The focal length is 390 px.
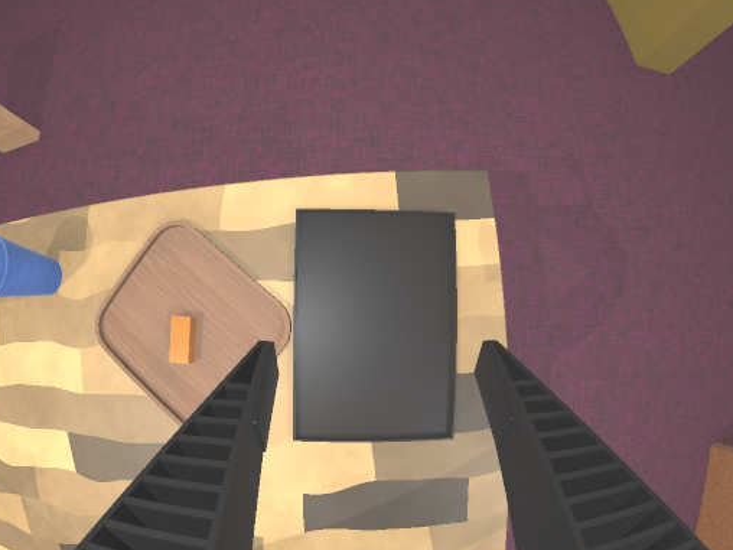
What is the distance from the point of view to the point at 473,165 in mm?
1155

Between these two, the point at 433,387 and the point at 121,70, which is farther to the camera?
the point at 121,70

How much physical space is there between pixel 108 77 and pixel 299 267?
135.2cm

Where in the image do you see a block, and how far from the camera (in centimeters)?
[182,339], 38.6 centimeters

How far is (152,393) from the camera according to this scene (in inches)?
15.30

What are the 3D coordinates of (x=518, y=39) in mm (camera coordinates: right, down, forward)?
(578, -886, 1232)

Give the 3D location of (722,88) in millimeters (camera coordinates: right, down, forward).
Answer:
(1887, -996, 1321)

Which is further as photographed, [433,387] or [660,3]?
[660,3]

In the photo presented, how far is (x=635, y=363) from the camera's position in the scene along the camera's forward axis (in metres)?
1.117

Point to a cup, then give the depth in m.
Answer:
(19, 273), 0.315 m

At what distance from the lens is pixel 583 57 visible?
1.248m

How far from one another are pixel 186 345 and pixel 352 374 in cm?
18.1

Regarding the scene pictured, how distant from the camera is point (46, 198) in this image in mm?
1064

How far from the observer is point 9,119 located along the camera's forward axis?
89.9 cm

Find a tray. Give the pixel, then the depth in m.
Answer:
(374, 325), 0.419 m

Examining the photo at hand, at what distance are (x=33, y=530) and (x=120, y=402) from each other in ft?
1.037

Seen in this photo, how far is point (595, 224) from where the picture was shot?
116.1 centimetres

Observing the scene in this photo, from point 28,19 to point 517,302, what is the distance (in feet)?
8.295

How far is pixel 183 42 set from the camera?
3.795 feet
